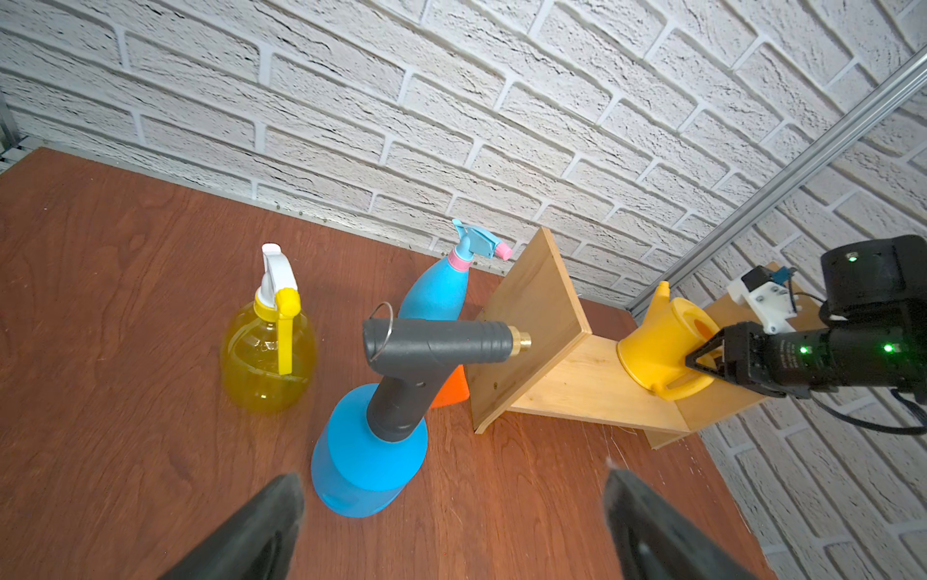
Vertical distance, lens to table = 15 inches
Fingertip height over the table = 12 inches
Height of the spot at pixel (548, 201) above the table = 6 inches
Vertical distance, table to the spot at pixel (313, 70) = 8 inches
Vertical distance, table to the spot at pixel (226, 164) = 1 inch
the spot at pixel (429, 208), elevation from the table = 3 inches
